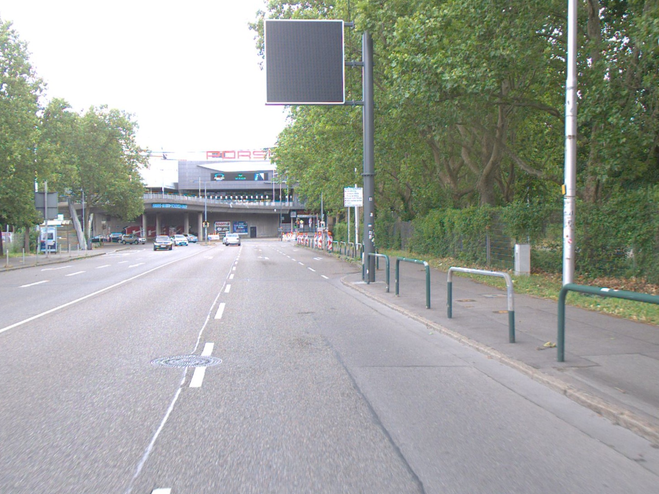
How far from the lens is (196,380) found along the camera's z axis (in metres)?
7.72

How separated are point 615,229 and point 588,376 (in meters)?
13.5

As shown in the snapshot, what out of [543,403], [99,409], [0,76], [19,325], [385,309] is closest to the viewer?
[99,409]

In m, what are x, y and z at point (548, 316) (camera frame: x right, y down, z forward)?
(3.72, 1.13, 12.61)

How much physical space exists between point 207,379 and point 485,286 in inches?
520

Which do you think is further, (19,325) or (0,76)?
(0,76)

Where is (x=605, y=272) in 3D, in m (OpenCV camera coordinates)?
(8.19, 0.72, 21.98)

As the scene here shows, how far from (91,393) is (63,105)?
74.0 meters

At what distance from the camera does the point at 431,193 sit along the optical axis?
42.6 m

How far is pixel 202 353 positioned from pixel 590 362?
15.4ft

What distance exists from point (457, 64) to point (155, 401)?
44.7 ft

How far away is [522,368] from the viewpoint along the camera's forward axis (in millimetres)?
8402

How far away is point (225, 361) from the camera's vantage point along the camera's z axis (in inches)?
345

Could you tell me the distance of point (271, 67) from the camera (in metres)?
21.7

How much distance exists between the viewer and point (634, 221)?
1924 centimetres

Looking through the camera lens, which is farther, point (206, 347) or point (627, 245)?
point (627, 245)

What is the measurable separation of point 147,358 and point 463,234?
23064 millimetres

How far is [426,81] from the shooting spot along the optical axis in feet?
59.0

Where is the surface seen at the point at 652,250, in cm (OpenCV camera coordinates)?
(814, 9, 1875)

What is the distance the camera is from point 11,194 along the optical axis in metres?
48.2

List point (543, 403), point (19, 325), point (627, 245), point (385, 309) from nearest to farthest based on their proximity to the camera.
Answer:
point (543, 403) → point (19, 325) → point (385, 309) → point (627, 245)

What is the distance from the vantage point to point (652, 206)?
18605mm

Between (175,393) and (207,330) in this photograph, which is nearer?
(175,393)
